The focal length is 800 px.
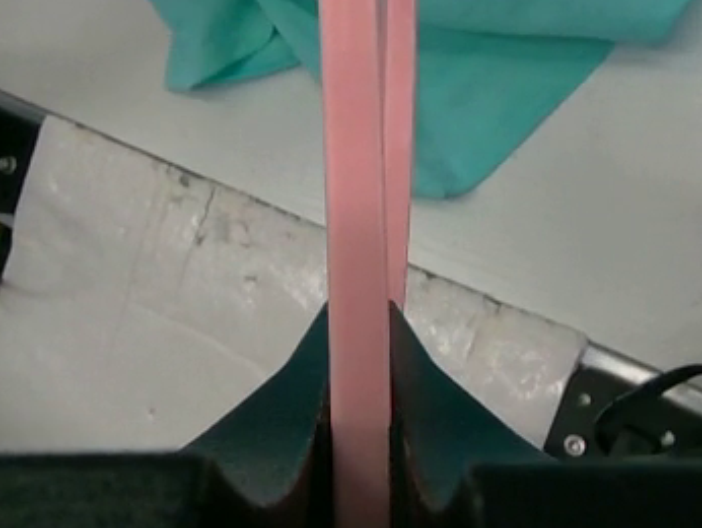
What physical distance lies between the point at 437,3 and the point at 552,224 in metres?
0.13

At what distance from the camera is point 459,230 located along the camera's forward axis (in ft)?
1.41

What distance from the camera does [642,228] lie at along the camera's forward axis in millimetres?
385

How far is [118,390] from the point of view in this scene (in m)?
0.53

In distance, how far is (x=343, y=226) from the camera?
0.09 metres

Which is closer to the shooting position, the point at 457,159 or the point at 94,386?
the point at 457,159

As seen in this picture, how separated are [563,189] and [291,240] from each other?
0.527ft

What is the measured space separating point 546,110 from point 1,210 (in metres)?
0.40

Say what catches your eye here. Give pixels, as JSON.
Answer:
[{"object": "pale-pink hanger", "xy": [352, 100]}]

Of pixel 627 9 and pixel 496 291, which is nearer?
pixel 627 9

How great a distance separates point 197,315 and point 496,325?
191 mm

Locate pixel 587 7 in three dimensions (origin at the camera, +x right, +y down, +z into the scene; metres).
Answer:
(0.113, -0.123, 0.370)

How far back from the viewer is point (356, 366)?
3.63 inches

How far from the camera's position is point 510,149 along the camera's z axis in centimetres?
41.7

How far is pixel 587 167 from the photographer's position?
0.40 m

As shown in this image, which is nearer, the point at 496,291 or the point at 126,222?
the point at 496,291

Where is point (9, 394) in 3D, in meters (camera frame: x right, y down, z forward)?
(-0.242, 0.092, 0.578)

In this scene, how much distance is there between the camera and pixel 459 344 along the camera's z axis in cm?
42.0
